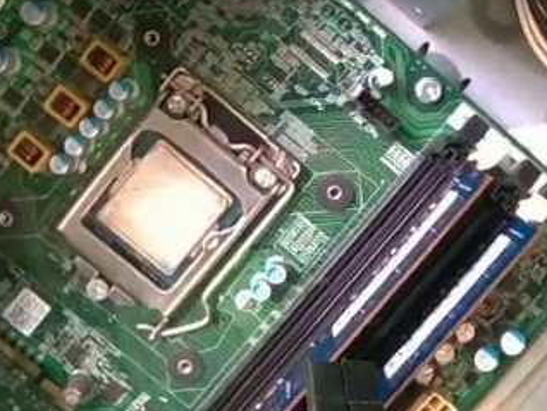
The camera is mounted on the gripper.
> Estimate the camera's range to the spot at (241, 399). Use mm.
219 millimetres
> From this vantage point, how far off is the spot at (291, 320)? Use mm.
214 millimetres
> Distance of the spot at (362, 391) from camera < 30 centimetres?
yes
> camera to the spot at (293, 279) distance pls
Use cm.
21.9 centimetres
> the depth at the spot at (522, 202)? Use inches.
7.8 inches
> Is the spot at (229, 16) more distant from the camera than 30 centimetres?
no
